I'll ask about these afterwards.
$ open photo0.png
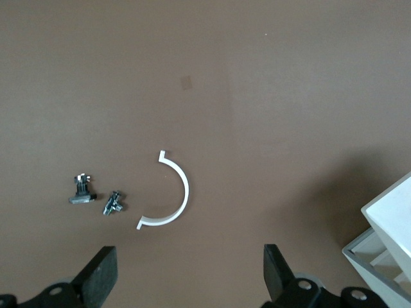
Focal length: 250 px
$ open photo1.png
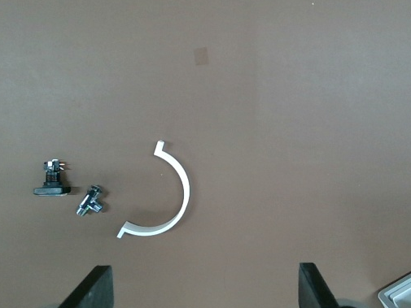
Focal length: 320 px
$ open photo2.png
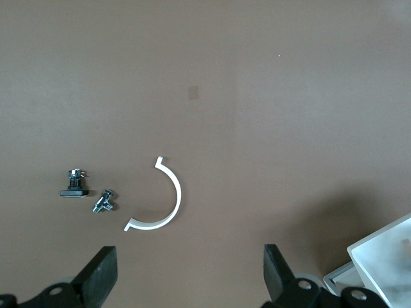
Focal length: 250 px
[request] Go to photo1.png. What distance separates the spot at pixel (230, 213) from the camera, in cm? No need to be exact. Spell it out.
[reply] fifty-nine centimetres
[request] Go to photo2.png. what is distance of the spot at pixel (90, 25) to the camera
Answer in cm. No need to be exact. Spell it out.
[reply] fifty-five centimetres
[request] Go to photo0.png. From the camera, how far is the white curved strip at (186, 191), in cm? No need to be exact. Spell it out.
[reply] fifty-nine centimetres
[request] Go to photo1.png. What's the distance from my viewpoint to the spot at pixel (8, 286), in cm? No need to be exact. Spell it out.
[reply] sixty-three centimetres
